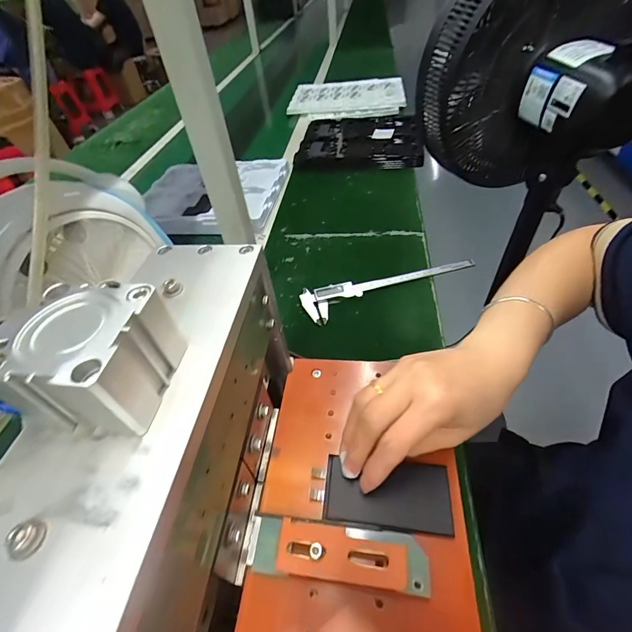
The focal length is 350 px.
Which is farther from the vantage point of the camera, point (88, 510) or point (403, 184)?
point (403, 184)

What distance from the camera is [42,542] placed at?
0.407 ft

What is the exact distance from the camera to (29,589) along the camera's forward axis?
0.115m

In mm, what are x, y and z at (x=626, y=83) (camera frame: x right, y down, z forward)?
(381, -285, 428)

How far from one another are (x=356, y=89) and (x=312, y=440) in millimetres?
1294

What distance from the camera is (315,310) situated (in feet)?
1.718

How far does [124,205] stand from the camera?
0.392 meters

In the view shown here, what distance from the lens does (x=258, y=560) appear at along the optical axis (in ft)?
0.723

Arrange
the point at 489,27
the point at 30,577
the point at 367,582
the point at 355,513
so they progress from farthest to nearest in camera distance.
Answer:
the point at 489,27 → the point at 355,513 → the point at 367,582 → the point at 30,577

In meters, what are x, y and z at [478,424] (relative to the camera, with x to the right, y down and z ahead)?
(0.112, 0.075, 0.240)

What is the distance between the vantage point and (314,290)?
0.542m

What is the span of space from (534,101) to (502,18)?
0.411ft

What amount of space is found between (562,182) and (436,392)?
1.710 feet

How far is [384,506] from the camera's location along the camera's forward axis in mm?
245

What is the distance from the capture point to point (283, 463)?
0.267 meters

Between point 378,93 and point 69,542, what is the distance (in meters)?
1.418

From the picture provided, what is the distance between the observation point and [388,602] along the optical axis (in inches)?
8.34

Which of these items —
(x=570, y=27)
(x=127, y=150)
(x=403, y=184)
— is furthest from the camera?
(x=127, y=150)

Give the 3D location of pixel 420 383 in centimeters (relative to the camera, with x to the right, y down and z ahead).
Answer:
(6.8, 4.4, 22.7)

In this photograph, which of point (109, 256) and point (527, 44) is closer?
point (109, 256)

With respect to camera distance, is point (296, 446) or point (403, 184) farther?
point (403, 184)

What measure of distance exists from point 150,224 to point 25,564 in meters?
0.384

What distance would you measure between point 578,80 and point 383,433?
496mm
